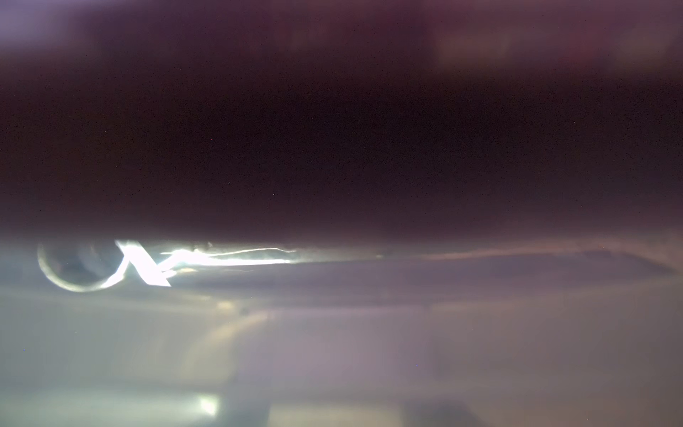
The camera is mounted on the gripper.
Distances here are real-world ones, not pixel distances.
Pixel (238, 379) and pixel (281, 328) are 3 centimeters apart.
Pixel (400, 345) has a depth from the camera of 12 centimeters.
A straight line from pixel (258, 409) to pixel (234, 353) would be 6 centimeters long.
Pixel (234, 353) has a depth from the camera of 13 centimeters.
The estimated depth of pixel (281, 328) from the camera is 13 centimeters.
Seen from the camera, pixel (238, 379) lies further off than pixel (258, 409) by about 4 centimeters.
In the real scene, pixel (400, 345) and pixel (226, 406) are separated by 9 centimeters, point to point.
